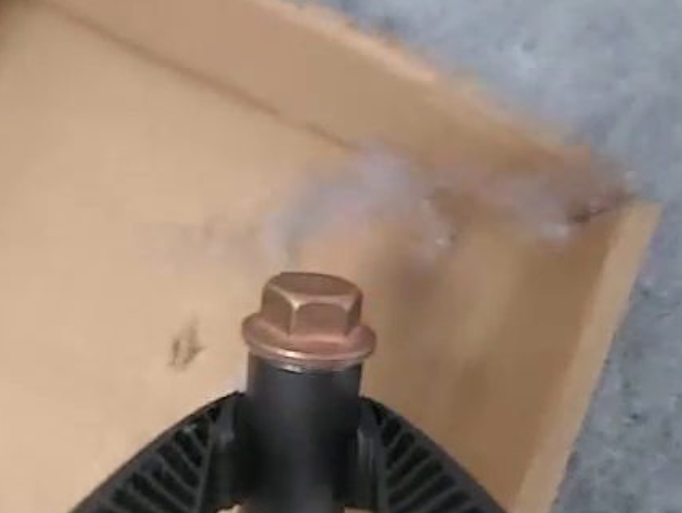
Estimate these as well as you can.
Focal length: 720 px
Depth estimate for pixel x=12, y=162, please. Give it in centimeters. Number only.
17.8
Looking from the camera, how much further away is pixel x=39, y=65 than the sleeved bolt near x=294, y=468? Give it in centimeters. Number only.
7.3
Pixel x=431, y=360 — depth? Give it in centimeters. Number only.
17.8
